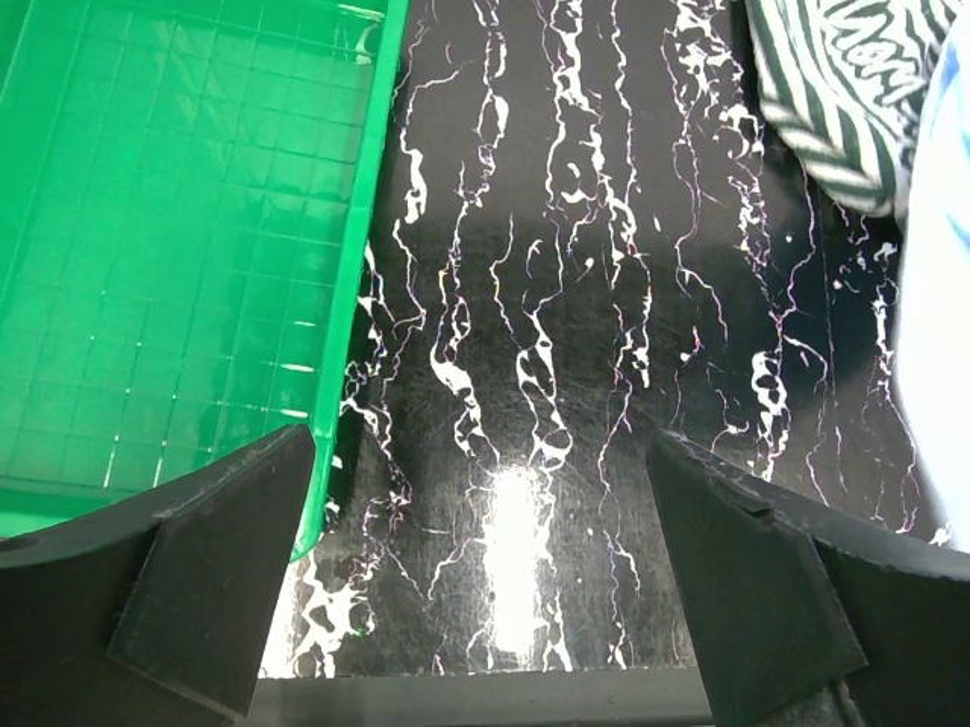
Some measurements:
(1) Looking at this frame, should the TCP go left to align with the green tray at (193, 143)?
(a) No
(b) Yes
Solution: b
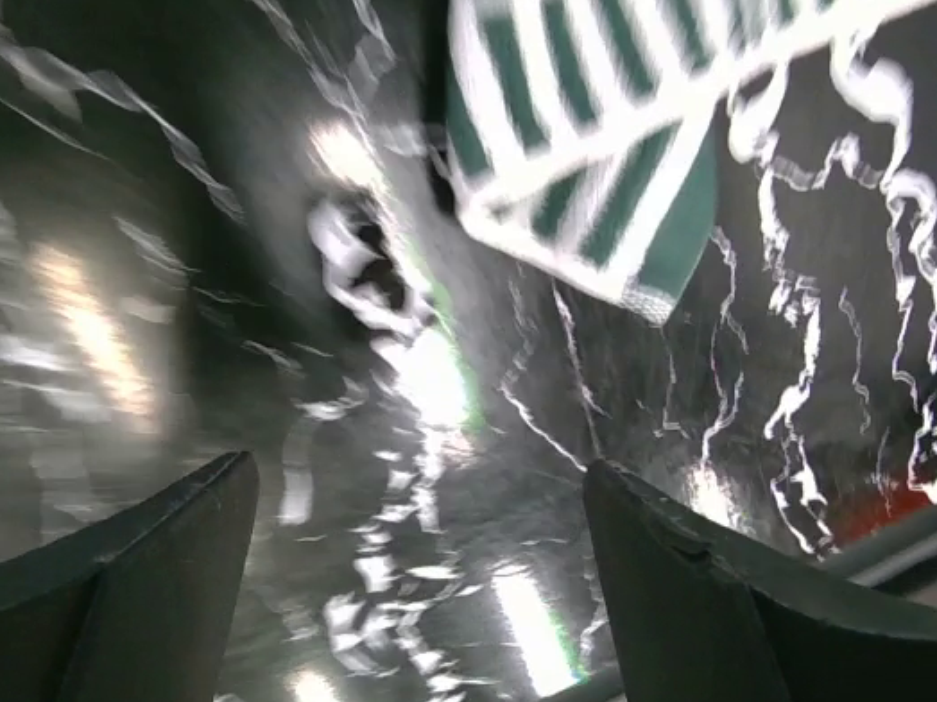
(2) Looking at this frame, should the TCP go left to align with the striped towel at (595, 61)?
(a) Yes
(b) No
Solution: b
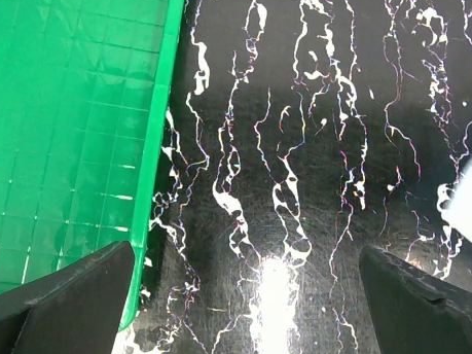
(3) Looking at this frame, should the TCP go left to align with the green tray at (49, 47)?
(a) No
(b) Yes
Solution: b
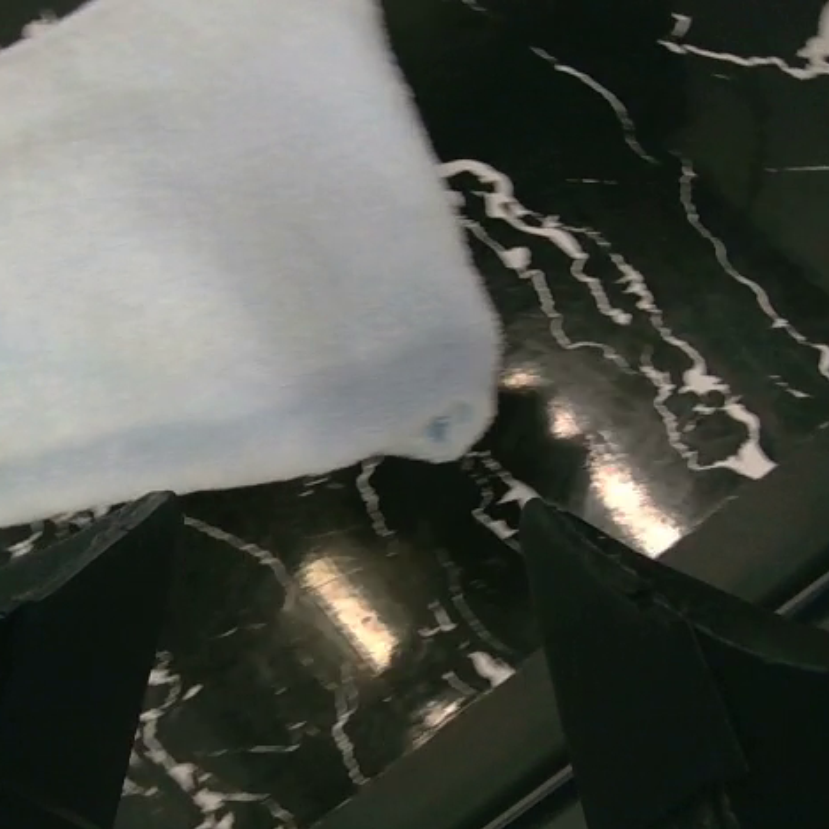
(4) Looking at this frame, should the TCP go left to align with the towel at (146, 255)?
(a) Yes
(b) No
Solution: a
